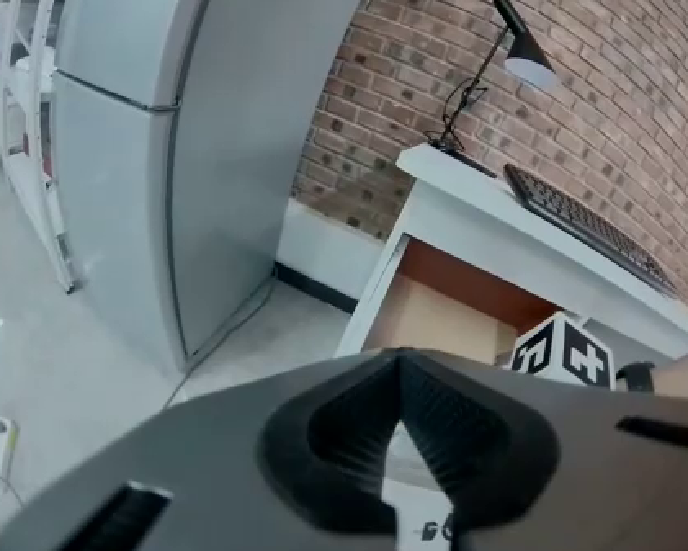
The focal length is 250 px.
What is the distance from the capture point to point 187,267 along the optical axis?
1.655ft

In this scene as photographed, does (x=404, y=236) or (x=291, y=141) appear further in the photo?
(x=291, y=141)

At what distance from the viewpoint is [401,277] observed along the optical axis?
1.386 ft

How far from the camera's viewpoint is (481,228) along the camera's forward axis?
248 millimetres

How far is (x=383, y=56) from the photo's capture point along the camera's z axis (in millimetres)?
543

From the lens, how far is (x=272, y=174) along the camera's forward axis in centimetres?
64.3

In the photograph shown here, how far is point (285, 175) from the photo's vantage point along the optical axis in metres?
0.72

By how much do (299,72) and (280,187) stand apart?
342mm

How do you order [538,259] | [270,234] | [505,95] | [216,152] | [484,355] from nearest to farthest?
[538,259], [484,355], [216,152], [505,95], [270,234]

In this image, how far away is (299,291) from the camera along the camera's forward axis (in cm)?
102.7

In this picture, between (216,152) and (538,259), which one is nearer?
(538,259)

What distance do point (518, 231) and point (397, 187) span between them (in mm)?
570

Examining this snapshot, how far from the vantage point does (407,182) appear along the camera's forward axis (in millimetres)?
730

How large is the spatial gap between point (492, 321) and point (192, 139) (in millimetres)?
601

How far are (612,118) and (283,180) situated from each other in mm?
1081

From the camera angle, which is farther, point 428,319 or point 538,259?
point 428,319

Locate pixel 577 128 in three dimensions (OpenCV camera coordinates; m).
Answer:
(0.698, -0.426, 0.448)

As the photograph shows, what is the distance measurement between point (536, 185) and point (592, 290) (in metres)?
0.17

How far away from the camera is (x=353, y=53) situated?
56.2 cm

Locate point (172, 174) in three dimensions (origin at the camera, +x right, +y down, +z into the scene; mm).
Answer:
(-281, -148, 345)

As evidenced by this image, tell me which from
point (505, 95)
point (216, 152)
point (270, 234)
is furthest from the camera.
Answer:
point (270, 234)

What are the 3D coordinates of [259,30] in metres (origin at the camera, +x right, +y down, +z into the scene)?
(-0.167, -0.398, 0.290)

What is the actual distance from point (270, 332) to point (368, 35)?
100.4 centimetres
